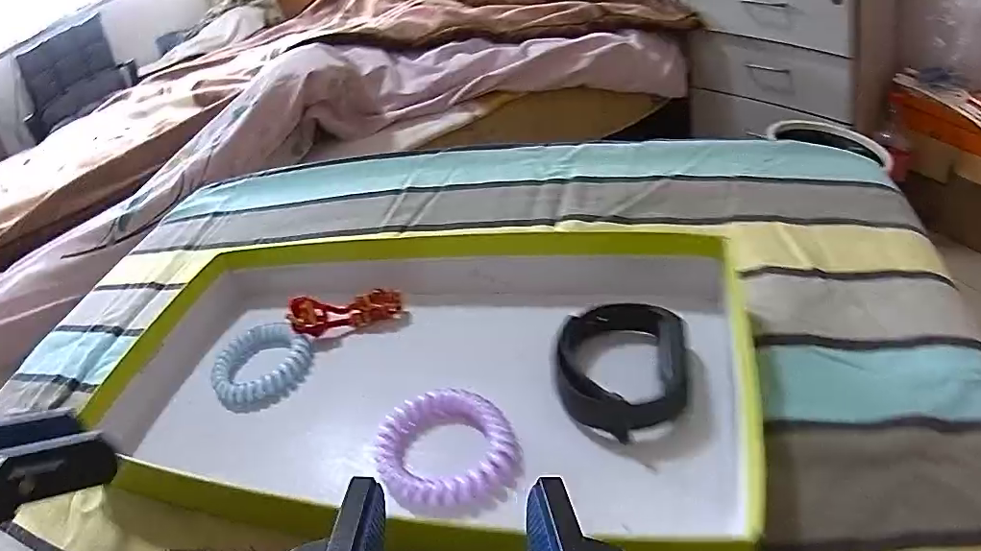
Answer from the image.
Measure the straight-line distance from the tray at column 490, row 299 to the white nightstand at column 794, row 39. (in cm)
102.9 cm.

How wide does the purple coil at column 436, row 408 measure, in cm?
5.1 cm.

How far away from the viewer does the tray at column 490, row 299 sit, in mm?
289 mm.

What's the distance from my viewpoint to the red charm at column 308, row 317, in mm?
285 mm.

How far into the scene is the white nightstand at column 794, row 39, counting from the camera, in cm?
87.3 cm.

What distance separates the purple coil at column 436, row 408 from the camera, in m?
0.236 m.

